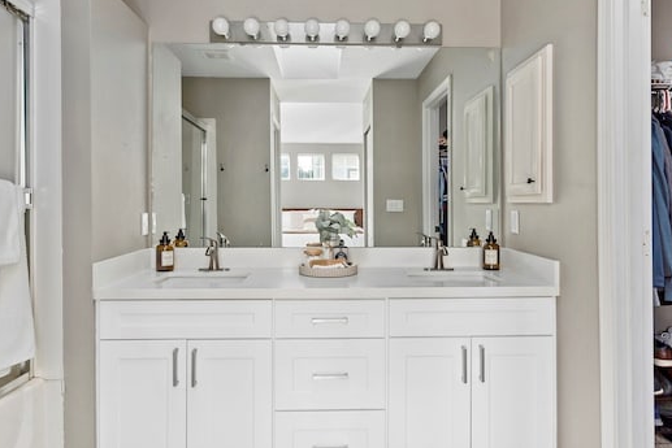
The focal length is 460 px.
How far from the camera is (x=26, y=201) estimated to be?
1.64 meters

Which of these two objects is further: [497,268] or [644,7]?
[497,268]

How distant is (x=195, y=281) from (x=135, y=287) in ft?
1.30

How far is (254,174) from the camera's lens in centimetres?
237

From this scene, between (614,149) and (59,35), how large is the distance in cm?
199

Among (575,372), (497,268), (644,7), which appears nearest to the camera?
(644,7)

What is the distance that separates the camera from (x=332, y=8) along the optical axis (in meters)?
2.29

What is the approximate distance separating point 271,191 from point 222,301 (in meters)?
0.78

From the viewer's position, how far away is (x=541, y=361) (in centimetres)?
183

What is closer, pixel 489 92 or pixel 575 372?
pixel 575 372

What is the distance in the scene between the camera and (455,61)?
2342 millimetres

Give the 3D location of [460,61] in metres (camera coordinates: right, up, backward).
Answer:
(0.65, 0.84, -2.34)

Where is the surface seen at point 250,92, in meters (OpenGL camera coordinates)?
(-0.45, 0.69, -2.36)

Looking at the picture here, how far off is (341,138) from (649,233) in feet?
4.71

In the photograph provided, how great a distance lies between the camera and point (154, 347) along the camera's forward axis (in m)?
1.75

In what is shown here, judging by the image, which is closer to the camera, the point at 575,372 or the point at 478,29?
the point at 575,372

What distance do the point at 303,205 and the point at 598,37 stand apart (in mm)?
1465

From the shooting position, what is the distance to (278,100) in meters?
2.36

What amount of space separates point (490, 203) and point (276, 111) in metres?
1.20

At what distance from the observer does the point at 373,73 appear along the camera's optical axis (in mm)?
2376

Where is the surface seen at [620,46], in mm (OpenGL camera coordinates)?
(900, 564, -1438)

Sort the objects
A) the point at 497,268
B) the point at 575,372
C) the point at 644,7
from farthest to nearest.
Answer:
the point at 497,268
the point at 575,372
the point at 644,7

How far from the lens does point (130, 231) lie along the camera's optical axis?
2079 millimetres
